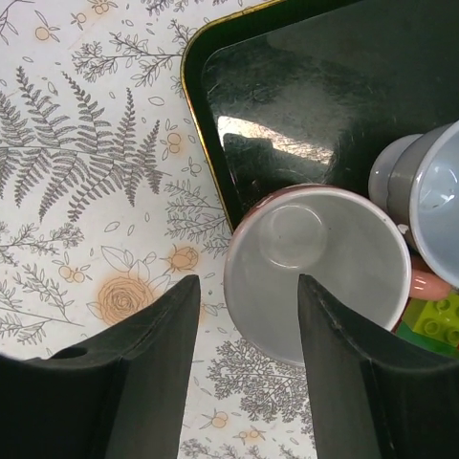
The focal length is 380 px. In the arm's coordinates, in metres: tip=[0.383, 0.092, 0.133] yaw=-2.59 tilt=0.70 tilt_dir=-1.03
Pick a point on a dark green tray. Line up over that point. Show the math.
Dark green tray: pixel (307, 85)
Where the gripper would land: (248, 268)
Gap right in the picture ≈ 0.038 m
Gap up in the picture ≈ 0.099 m
Picture right, in the arm's axes = (cos(yaw), sin(yaw)) = (cos(-2.59), sin(-2.59)) = (-0.852, -0.524)
Picture up, in the arm's axes = (-sin(yaw), cos(yaw)) = (0.524, -0.852)
Move = gap right * picture right + gap up * picture up = 0.038 * (-0.852, -0.524) + 0.099 * (0.524, -0.852) = (0.020, -0.104) m
Target = tip + move = (0.383, 0.092) + (0.020, -0.104) = (0.403, -0.012) m
Length of the move = sqrt(0.020^2 + (-0.104)^2) = 0.106 m
Lined up already (within 0.02 m)? 0.106 >= 0.02, so no
